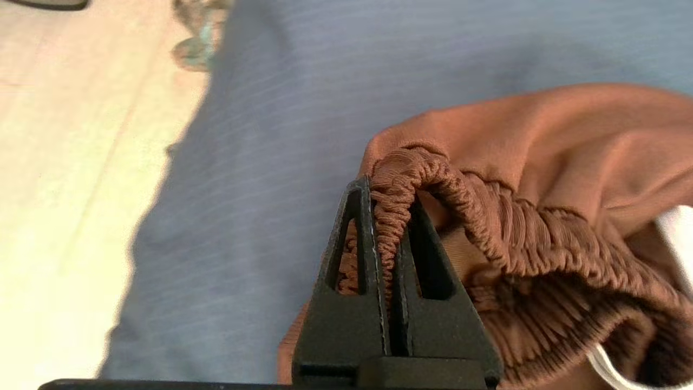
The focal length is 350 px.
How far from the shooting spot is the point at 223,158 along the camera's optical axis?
0.19 metres

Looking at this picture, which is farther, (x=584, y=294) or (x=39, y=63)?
(x=39, y=63)

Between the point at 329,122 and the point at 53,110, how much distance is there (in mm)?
937

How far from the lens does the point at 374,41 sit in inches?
8.15

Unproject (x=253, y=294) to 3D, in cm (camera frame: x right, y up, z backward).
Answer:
(-4.5, -4.6, -17.0)

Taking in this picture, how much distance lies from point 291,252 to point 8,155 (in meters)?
0.96

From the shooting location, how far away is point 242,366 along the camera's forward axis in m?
0.16

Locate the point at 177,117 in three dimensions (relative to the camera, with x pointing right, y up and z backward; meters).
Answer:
(-0.421, 0.206, -0.871)

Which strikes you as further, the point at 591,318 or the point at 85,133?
the point at 85,133

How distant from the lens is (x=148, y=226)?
19.7 cm

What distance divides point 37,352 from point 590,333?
38.43 inches

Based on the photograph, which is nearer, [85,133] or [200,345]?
[200,345]

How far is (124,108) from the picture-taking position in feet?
2.78

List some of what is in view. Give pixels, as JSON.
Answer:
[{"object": "gathered waistband", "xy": [433, 179]}]

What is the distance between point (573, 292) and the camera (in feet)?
0.44

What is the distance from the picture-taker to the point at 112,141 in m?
0.83

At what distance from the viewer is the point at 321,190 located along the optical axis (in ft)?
0.60
